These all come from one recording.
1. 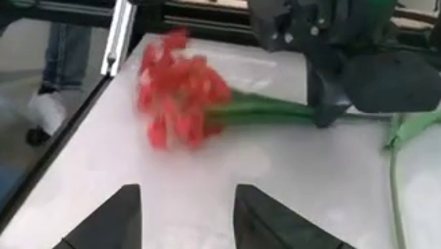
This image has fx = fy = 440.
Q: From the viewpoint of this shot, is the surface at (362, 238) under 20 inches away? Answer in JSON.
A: {"answer": true}
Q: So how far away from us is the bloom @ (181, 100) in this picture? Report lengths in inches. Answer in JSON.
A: {"answer_in": 16.1}
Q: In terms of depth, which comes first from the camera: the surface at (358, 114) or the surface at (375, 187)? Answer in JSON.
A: {"answer": "surface at (375, 187)"}
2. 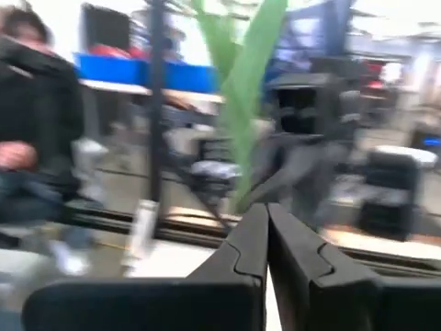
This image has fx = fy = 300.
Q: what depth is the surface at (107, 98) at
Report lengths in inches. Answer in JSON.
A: {"answer_in": 120.5}
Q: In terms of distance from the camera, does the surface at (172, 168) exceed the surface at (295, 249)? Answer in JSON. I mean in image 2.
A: {"answer": true}
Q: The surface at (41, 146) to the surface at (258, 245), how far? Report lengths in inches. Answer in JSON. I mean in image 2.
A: {"answer_in": 65.2}
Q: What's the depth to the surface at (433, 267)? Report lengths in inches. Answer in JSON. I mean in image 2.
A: {"answer_in": 27.1}
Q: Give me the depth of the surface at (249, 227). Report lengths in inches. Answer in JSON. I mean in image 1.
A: {"answer_in": 3.7}
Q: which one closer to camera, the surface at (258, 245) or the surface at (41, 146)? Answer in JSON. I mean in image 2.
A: {"answer": "surface at (258, 245)"}
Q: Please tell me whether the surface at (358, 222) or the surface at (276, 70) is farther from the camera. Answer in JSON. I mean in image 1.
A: {"answer": "surface at (276, 70)"}
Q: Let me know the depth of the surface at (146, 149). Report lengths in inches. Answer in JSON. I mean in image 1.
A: {"answer_in": 15.2}
